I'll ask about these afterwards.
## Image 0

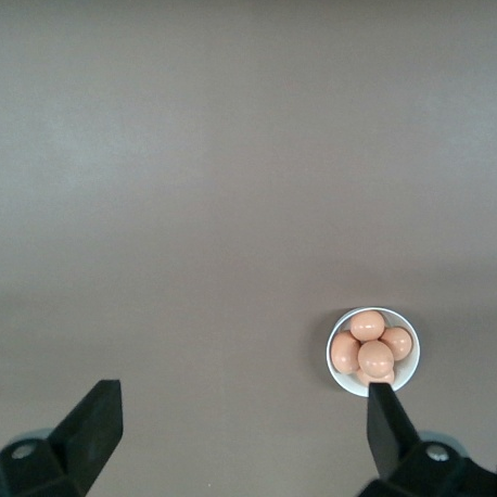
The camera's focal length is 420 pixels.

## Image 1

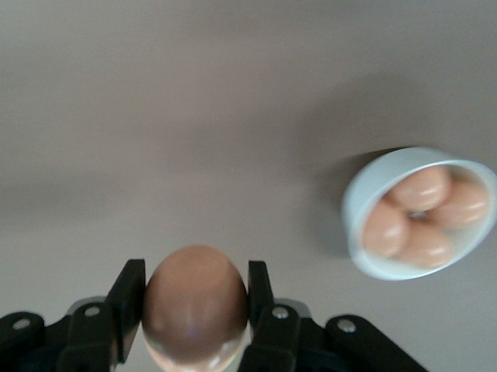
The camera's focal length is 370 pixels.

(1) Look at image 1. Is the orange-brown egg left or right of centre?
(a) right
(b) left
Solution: a
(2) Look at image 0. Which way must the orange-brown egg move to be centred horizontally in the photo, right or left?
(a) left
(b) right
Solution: a
